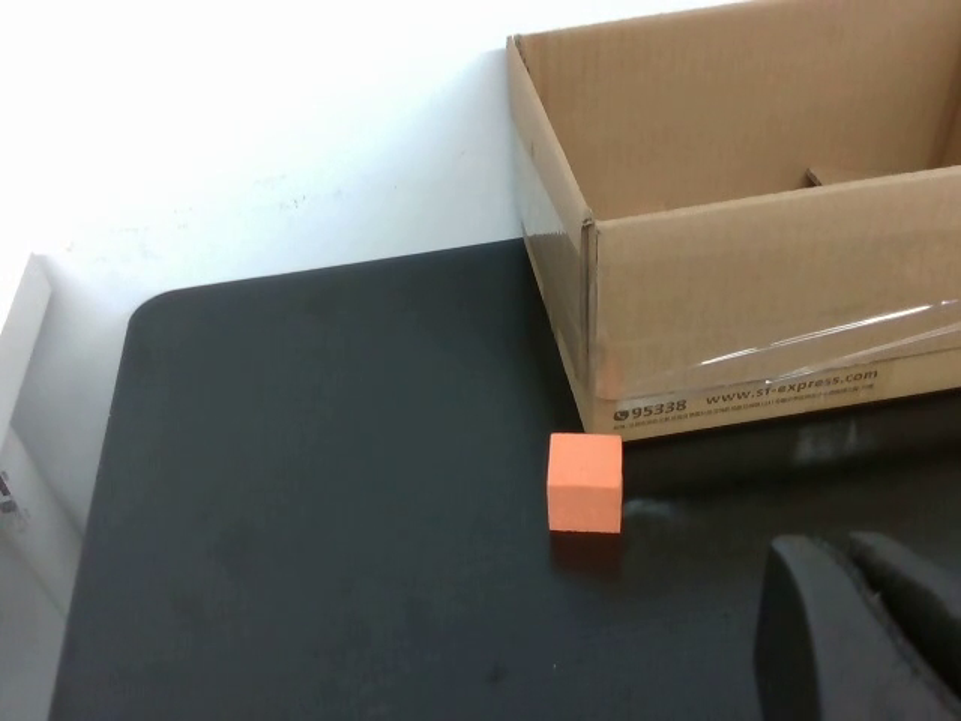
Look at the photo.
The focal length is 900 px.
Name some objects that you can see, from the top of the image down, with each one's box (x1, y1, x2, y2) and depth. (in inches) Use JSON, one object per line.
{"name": "brown cardboard box", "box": [508, 0, 961, 440], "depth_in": 16.0}
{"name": "orange cube", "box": [547, 434, 623, 533], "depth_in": 17.7}

